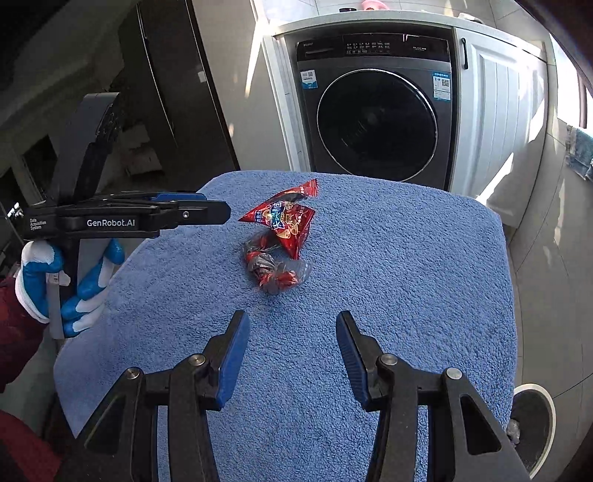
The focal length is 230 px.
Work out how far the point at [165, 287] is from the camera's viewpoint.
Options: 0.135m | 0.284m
0.284m
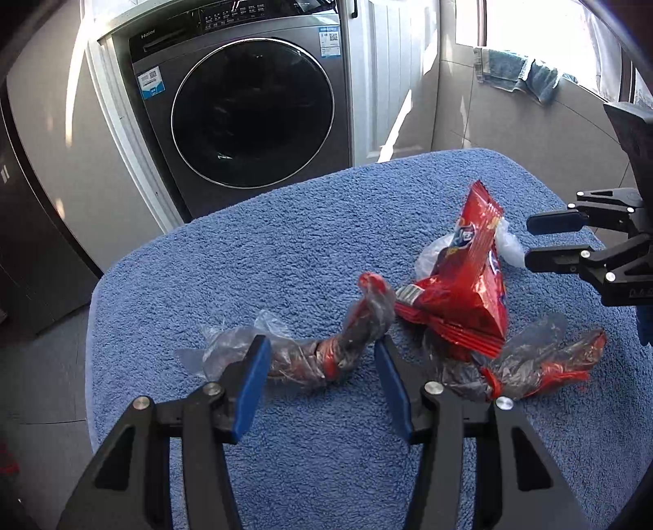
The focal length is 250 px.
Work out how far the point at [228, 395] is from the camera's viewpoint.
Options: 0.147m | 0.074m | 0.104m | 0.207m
0.074m
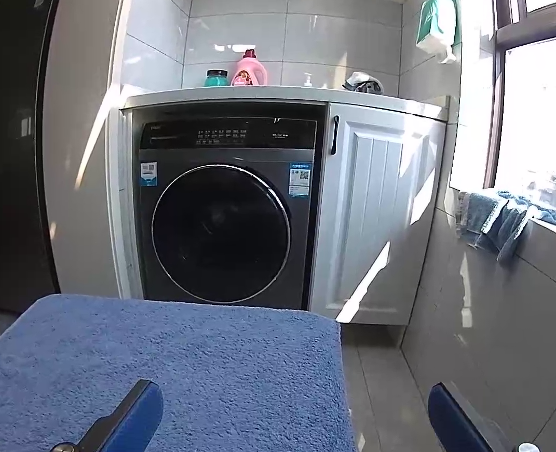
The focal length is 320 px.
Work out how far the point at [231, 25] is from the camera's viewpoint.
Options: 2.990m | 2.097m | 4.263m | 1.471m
1.471m
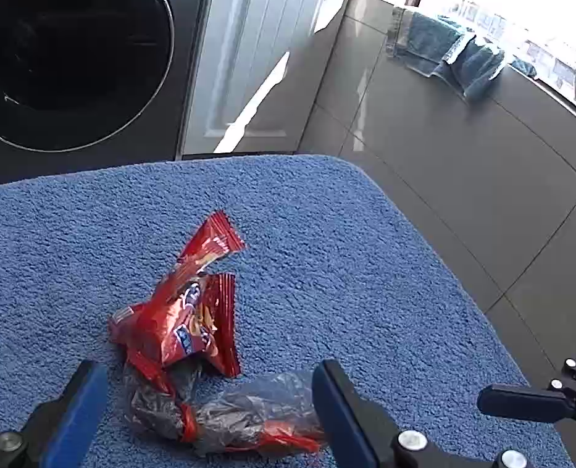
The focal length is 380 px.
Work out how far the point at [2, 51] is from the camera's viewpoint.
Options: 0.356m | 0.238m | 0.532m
0.532m
